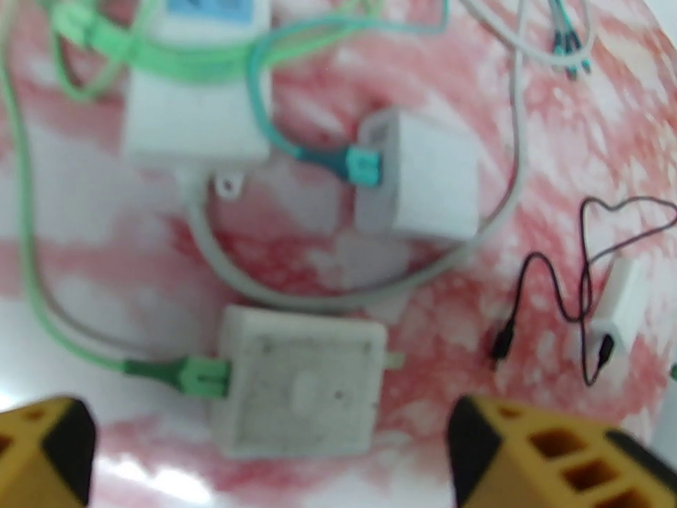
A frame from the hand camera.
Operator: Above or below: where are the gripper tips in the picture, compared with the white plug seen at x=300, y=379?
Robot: below
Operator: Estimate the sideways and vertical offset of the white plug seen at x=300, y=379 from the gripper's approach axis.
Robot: 8 millimetres to the right and 39 millimetres down
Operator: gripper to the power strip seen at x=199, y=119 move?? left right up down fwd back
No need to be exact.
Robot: 27 millimetres to the left, 39 millimetres up and 94 millimetres forward
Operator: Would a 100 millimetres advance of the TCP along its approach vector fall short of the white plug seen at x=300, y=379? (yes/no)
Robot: no
